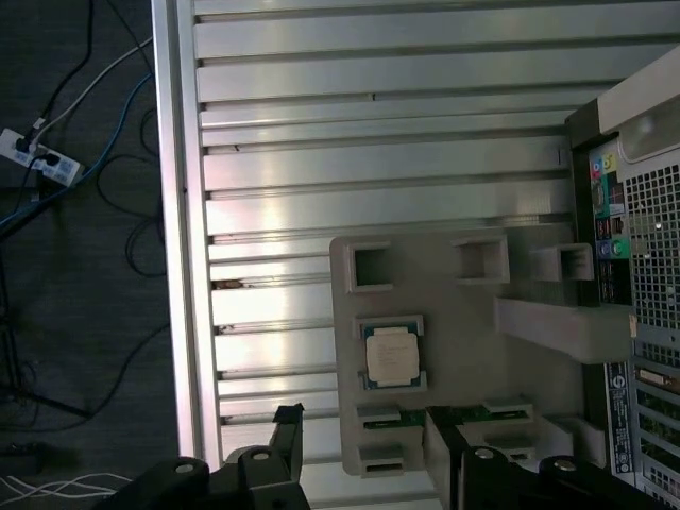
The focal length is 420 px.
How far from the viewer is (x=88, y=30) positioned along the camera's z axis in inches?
46.29

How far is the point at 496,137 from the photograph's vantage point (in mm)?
380

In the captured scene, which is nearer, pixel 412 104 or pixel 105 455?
pixel 412 104

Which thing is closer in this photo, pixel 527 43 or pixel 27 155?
pixel 527 43

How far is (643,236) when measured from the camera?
0.305 m

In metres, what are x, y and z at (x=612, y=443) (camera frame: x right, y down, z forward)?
(0.235, 0.158, 0.357)

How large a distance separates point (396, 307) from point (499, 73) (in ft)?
0.757

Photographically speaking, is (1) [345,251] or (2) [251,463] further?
(1) [345,251]

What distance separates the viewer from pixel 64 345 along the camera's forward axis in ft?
3.830

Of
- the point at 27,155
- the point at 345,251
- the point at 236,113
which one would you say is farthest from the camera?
the point at 27,155

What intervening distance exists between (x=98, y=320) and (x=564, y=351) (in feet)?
4.037

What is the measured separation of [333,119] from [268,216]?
0.340ft

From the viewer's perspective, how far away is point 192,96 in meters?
0.369

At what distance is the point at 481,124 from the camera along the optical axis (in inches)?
14.84

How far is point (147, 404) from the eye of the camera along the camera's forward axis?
1171 mm

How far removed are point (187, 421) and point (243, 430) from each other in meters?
0.049

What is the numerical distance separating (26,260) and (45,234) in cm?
9.1

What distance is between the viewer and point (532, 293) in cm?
36.9

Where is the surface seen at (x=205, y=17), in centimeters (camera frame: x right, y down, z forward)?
(-12.1, -21.8, 37.4)

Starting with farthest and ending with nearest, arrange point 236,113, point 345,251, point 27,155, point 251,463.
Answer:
point 27,155 → point 236,113 → point 345,251 → point 251,463

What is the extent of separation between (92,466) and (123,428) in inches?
5.50

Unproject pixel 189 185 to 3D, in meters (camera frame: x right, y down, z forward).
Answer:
(-0.132, -0.066, 0.368)

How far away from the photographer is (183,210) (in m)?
0.373
